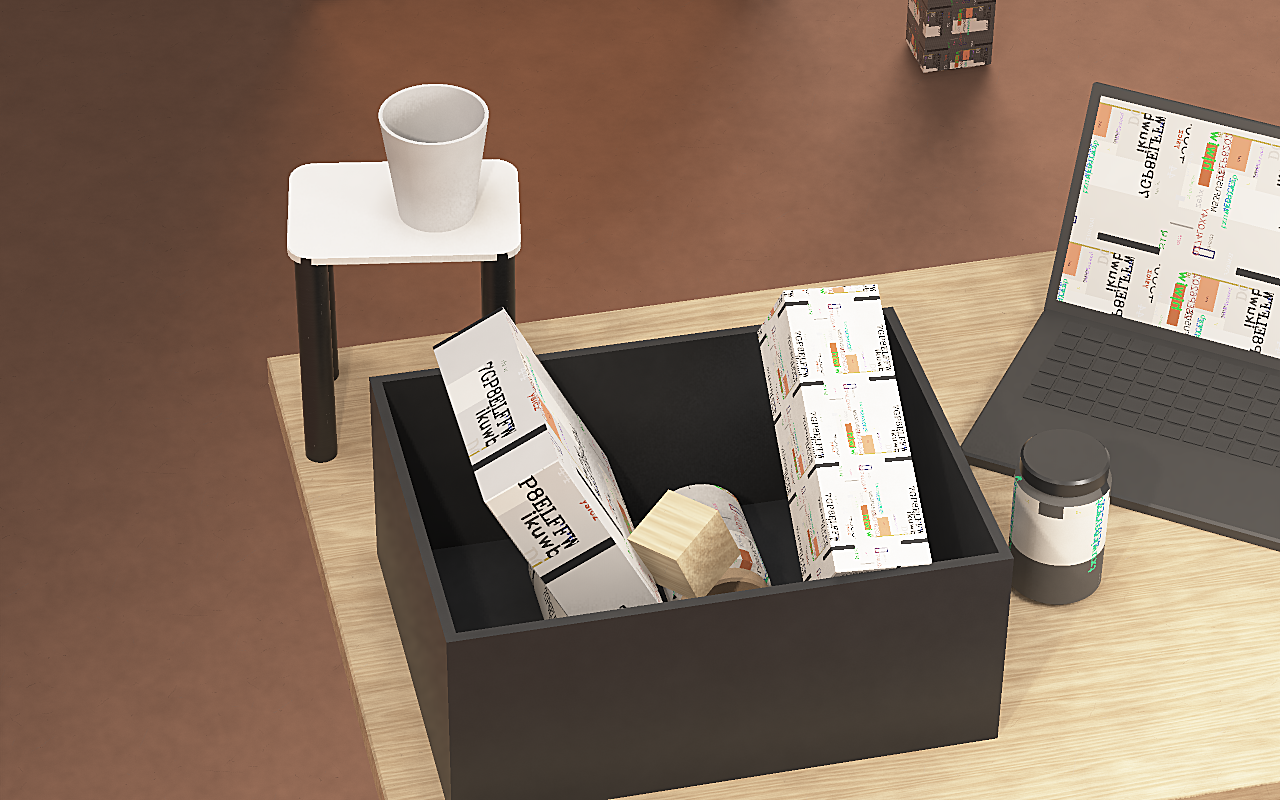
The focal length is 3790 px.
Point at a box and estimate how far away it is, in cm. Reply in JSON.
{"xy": [841, 433], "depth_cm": 264.1}
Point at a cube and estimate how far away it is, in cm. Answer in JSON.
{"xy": [684, 545], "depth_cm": 265.5}
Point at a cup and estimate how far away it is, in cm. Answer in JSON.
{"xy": [434, 153], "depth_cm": 281.9}
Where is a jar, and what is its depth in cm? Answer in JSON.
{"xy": [1059, 516], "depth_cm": 278.5}
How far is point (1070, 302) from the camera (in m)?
3.111
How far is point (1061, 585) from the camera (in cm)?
282.6
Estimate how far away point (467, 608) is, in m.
2.833
